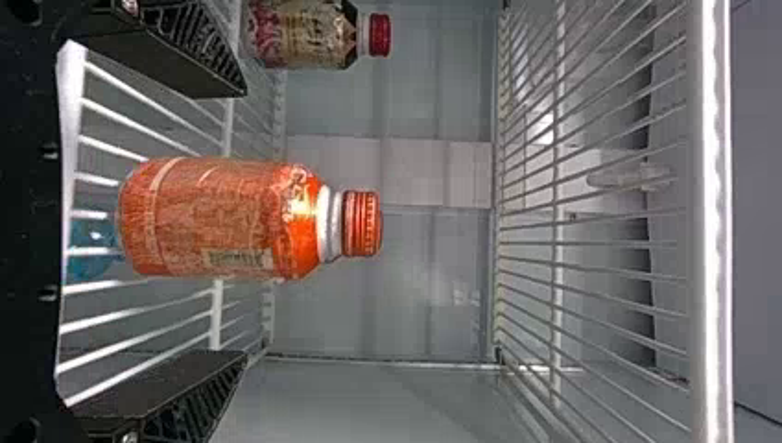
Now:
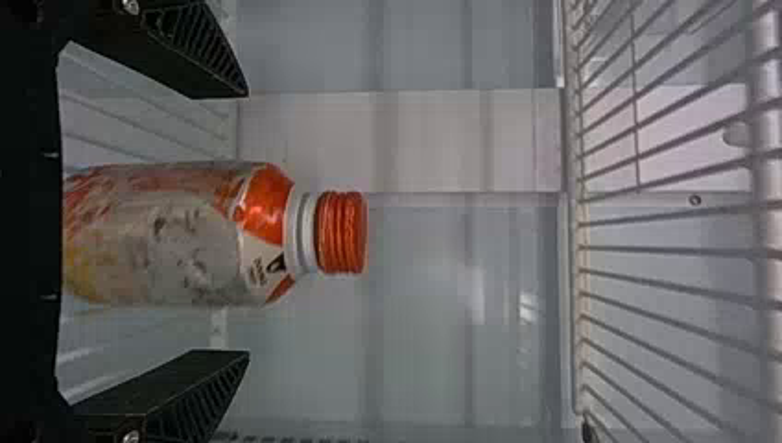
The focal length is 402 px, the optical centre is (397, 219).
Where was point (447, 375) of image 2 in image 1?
[416, 322]
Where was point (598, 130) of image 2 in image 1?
[514, 172]
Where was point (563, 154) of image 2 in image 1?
[492, 185]
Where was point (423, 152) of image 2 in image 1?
[406, 179]
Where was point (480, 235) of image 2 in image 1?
[440, 234]
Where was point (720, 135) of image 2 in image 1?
[585, 179]
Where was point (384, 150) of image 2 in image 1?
[381, 177]
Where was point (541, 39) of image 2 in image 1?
[483, 111]
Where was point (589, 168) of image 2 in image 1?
[507, 195]
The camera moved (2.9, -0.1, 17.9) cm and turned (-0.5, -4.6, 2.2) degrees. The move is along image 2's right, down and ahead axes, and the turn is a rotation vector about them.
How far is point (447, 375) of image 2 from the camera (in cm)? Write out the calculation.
Same point in image 1: (416, 322)
Lens distortion: small
Without the rotation = (416, 322) rotated by (0.5, 4.6, -2.2) degrees = (452, 318)
Disparity in y = 318 - 375 = -57 px
Pixels from centre = 318 - 219 = 99 px
Depth = (focal length * move down - pixels from centre * move ahead) / disparity = (402 * (-0.1) - 99 * 17.9) / (-57) = (-40.2 - 1772.1) / (-57) = -1812.3 / (-57) = 31.8 cm
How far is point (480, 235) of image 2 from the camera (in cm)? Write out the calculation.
Same point in image 1: (440, 234)
Lens distortion: small
Without the rotation = (440, 234) rotated by (0.5, 4.6, -2.2) degrees = (473, 228)
Disparity in x = 473 - 480 = -7 px, too small to triangulate
Depth by eye ≈ 32.2 cm
